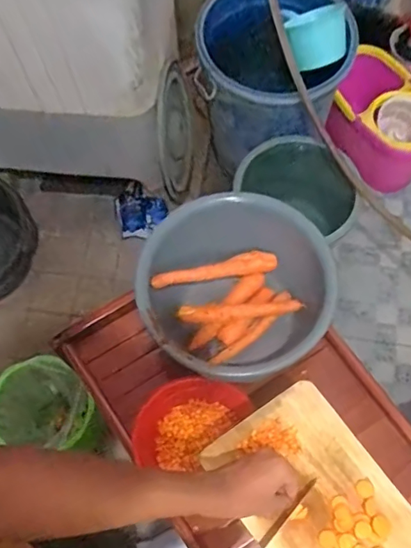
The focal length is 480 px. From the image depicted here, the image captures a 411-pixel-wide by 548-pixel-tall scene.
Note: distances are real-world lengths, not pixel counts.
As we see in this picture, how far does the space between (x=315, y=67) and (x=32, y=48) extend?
730 mm

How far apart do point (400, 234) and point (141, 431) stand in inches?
48.95

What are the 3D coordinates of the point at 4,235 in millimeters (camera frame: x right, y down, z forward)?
(-604, -80, 1597)

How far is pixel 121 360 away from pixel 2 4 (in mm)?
807

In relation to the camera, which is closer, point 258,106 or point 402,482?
point 402,482

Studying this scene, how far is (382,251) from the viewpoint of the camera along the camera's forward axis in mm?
1637

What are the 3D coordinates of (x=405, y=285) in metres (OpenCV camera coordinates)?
(0.662, 0.059, 1.562)

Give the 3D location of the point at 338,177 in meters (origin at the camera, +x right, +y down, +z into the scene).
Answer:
(0.378, -0.238, 1.419)

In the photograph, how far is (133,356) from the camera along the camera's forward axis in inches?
34.06

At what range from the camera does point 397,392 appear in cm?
138.5

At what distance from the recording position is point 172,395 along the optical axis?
2.562ft

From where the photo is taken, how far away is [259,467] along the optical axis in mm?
485

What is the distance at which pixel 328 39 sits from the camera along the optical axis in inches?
58.83

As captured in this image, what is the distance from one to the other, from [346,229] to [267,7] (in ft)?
2.26

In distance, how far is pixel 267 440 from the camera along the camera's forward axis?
1.886 ft

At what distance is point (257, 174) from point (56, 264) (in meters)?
0.68

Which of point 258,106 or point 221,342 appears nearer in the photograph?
point 221,342

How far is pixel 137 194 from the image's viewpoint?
1.66m

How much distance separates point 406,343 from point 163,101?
1012mm

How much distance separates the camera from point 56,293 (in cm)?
157.1
